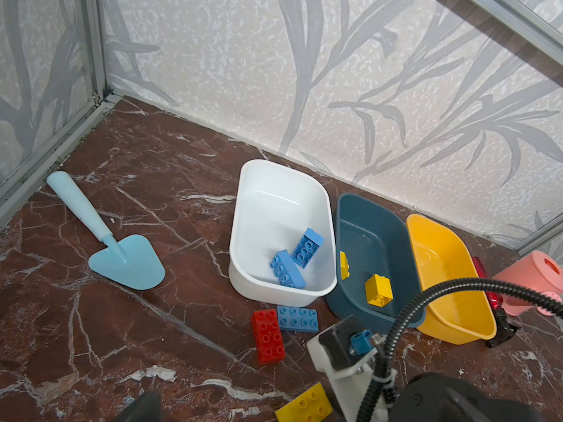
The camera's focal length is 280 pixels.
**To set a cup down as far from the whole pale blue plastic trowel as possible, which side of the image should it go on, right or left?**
right

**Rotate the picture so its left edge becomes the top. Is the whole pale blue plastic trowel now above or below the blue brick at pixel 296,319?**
above

